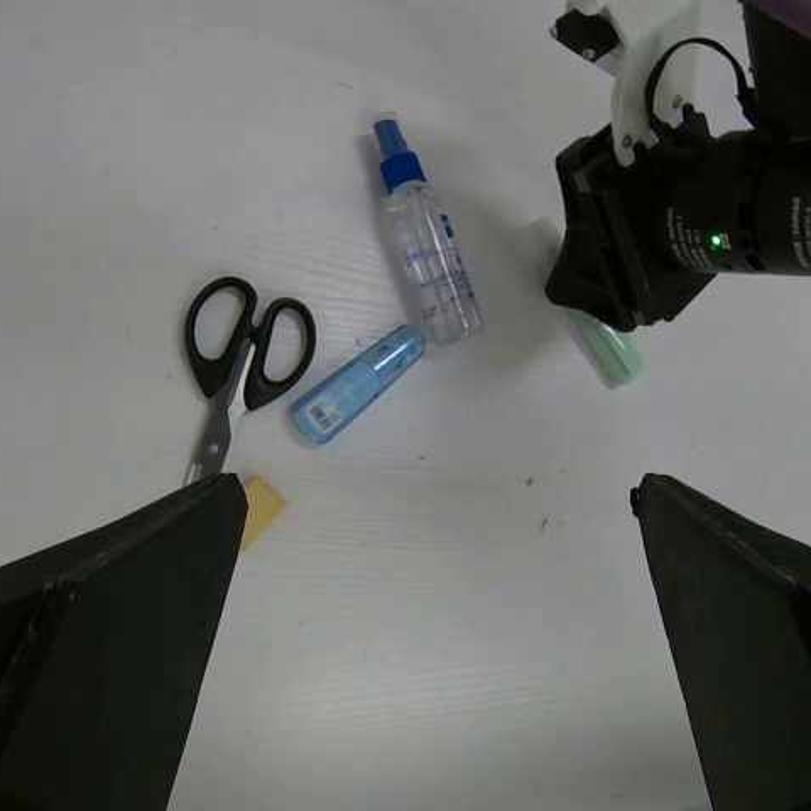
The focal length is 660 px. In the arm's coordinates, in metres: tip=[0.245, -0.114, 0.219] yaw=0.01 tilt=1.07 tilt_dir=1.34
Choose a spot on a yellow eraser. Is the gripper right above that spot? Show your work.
Yellow eraser: at (266, 502)
Spot straight below the gripper: (293, 496)
Error right in the picture ≈ -0.014 m
Error up in the picture ≈ -0.003 m
Picture right, in the arm's axes = (cos(yaw), sin(yaw)) = (cos(0.01), sin(0.01)) = (1.000, 0.010)
Picture up, in the arm's axes = (-sin(yaw), cos(yaw)) = (-0.010, 1.000)
Move = error right * picture right + error up * picture up = -0.014 * (1.000, 0.010) + (-0.003) * (-0.010, 1.000) = (-0.014, -0.003) m
New position = tip + move = (0.245, -0.114) + (-0.014, -0.003) = (0.231, -0.117) m
Length of the move = sqrt((-0.014)^2 + (-0.003)^2) = 0.014 m
Lined up (within 0.02 m)? 0.014 < 0.02, so yes
